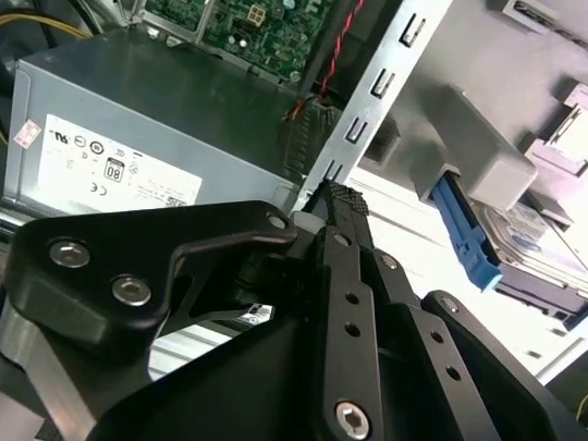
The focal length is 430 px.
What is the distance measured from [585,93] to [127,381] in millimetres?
368

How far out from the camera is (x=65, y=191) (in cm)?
22.7

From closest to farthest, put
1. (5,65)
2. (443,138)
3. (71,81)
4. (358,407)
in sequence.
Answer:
(358,407)
(71,81)
(443,138)
(5,65)

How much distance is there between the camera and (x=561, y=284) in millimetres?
242

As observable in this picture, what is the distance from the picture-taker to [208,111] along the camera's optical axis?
0.791ft

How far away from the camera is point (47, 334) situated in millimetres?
70

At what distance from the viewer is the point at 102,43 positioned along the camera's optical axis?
0.826ft

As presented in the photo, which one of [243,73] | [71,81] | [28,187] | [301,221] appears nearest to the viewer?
[301,221]

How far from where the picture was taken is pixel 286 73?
32.6 centimetres

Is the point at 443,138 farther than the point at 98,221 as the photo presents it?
Yes

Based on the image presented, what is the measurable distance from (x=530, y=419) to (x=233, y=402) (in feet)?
0.205

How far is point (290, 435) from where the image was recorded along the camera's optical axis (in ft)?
0.213

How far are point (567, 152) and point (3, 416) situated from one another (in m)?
0.535

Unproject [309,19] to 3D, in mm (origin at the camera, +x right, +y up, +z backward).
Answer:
(11, 141, -305)

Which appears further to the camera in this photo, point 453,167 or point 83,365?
point 453,167

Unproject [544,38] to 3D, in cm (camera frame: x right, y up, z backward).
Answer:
(18.3, 13.3, -31.0)

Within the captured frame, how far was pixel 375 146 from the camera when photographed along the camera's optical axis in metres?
0.334

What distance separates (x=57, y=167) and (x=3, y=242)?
299 mm

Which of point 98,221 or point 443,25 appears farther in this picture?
point 443,25

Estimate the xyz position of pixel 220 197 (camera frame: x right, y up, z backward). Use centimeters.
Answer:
(-3.7, 1.2, -22.3)

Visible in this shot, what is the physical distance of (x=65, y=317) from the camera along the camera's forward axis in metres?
0.068

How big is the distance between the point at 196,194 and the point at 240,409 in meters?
0.169
